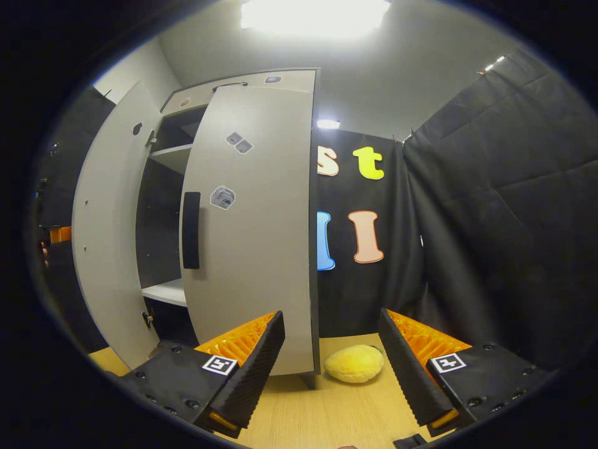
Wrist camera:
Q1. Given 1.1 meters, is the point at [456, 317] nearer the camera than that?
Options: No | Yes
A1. Yes

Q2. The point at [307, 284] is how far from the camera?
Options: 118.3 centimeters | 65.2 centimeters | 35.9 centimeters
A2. 35.9 centimeters

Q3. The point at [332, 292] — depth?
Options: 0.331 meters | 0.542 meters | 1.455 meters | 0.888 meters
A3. 0.888 meters

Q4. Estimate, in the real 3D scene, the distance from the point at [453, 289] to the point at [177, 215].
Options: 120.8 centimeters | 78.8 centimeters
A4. 120.8 centimeters

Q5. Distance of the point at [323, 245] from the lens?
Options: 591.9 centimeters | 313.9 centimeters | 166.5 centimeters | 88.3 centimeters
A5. 88.3 centimeters

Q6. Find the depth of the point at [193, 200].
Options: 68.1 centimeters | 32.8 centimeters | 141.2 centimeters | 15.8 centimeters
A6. 32.8 centimeters

